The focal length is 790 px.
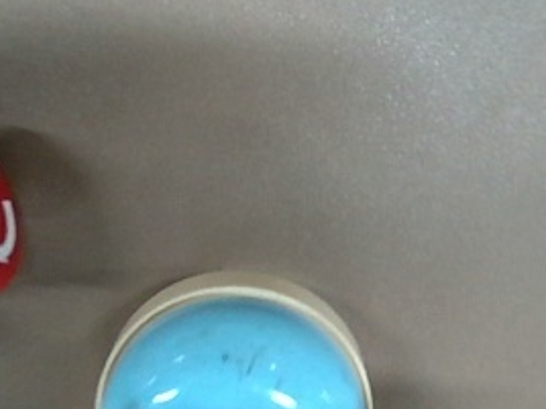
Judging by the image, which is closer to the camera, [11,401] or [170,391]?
[170,391]

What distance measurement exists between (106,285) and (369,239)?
6.3 cm

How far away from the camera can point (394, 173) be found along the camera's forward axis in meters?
0.18

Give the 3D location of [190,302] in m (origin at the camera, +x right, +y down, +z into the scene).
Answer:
(-0.018, 0.022, 0.176)

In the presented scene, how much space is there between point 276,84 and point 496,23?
0.05 metres

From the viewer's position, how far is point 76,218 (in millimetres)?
185

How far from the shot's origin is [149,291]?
188 millimetres

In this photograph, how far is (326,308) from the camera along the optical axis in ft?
0.61

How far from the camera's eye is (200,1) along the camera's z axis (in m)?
0.18

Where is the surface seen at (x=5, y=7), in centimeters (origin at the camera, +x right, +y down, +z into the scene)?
(-6.0, -4.4, 17.6)

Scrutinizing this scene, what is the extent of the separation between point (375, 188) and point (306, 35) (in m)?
0.04

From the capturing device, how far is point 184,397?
0.15m

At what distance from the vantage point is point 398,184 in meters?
0.18

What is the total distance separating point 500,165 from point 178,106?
0.247 feet

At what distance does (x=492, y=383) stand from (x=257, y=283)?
63 mm

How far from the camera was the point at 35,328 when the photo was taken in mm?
189

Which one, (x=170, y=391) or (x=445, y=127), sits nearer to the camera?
(x=170, y=391)

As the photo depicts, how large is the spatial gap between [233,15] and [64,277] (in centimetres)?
7.3

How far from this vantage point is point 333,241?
0.19m

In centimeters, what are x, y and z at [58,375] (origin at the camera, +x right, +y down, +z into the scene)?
(-5.3, 4.2, 19.1)
